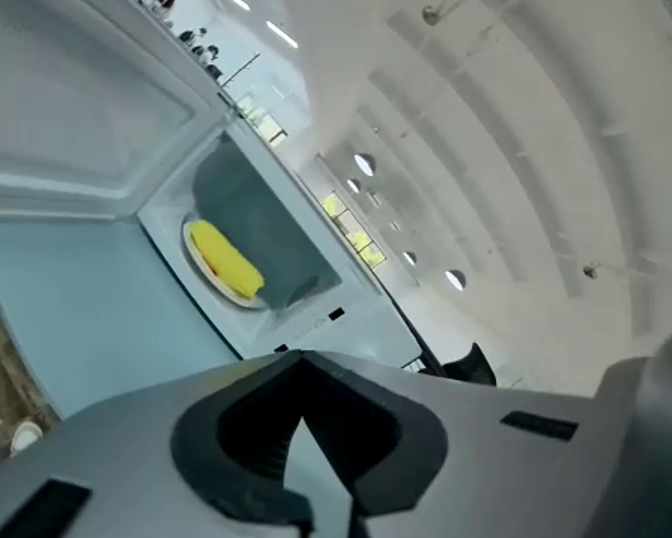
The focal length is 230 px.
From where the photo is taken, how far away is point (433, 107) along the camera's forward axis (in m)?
3.187

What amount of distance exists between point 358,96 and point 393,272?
475.7 centimetres

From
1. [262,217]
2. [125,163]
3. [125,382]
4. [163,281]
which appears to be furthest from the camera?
[262,217]

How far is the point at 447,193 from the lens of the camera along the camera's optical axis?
441.7 centimetres

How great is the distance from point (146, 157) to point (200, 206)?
0.674ft

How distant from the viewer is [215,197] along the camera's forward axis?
446 mm

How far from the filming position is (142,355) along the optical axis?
198 mm

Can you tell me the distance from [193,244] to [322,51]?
12.065ft

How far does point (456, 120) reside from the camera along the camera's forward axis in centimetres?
305.9

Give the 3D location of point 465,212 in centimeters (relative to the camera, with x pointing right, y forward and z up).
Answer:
(267.1, 435.1, 109.9)

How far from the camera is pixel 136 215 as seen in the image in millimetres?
274

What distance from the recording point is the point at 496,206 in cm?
361.6

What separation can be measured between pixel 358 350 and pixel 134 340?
10.87 inches

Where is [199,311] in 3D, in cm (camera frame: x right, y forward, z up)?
(-21.9, 32.7, -7.4)

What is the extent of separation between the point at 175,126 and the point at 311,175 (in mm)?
6521

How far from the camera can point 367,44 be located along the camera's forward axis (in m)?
2.697

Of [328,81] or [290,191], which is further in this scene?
[328,81]

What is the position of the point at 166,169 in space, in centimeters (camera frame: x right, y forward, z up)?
(-23.6, 24.7, 13.9)

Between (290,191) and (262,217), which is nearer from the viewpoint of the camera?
(290,191)

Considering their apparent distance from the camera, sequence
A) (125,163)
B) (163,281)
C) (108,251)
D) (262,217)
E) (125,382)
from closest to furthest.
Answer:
(125,382) → (125,163) → (108,251) → (163,281) → (262,217)

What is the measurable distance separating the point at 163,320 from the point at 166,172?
213 millimetres

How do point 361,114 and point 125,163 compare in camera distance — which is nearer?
point 125,163

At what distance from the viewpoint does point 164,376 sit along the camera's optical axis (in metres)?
0.210
